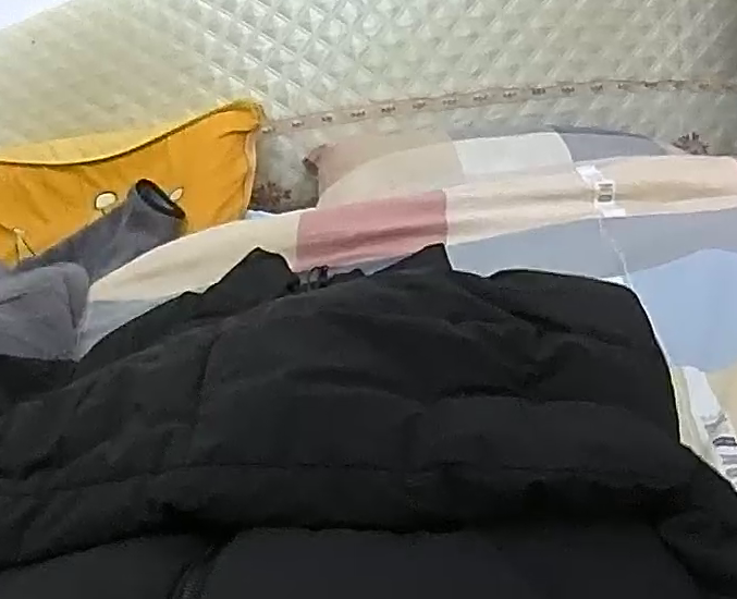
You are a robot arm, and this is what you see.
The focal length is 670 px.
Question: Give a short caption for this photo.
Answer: A padded jacket spread out on a bed beside colourful pillows.

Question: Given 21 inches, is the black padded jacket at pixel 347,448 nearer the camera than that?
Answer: yep

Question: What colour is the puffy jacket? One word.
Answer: Black

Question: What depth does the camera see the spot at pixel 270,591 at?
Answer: 10.0 inches

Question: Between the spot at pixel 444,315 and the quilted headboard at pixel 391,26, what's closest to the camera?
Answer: the spot at pixel 444,315

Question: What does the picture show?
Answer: A puffy jacket lies on a bed with patchwork-patterned bedding, pillows and a pale quilted surface behind.

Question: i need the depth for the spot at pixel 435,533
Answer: 11.7 inches

